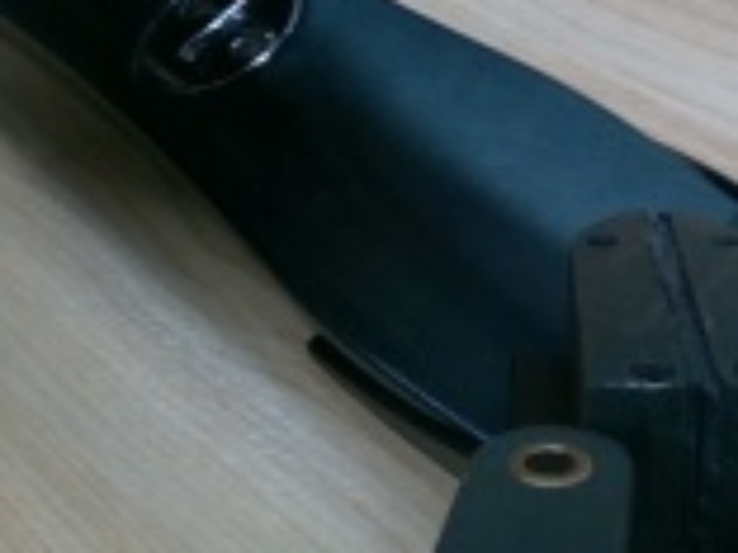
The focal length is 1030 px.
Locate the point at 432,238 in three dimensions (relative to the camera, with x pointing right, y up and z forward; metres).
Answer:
(0.009, 0.005, 0.132)

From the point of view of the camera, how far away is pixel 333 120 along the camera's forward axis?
0.483ft

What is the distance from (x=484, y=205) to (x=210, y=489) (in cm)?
5.1

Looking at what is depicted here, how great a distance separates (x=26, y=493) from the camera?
5.83 inches

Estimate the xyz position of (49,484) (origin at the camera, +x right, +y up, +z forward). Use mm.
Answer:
(-41, -27, 148)

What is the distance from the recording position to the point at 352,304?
133mm

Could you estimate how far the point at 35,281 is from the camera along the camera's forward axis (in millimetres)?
167

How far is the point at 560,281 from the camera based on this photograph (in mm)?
121

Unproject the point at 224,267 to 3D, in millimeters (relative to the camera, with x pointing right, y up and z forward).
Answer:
(-20, 2, 158)

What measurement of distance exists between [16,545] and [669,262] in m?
0.099

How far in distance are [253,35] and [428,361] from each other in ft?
0.208

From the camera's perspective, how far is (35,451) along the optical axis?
15.1cm

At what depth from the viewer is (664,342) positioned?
0.066 meters

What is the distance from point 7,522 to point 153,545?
0.072 ft

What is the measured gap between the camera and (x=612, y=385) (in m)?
0.062

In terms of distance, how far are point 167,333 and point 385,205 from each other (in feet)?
0.128

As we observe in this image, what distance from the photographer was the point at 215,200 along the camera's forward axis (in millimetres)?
149

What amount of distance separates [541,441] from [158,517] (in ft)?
0.299
